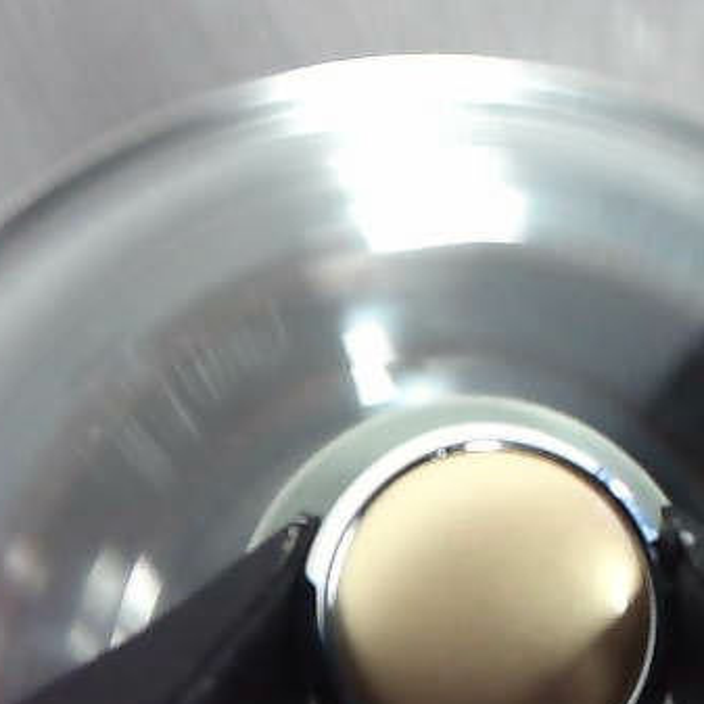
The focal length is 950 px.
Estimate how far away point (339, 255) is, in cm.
20.2
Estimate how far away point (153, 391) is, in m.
0.195
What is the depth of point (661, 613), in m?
0.112
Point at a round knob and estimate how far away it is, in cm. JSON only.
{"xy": [494, 631], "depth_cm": 10.7}
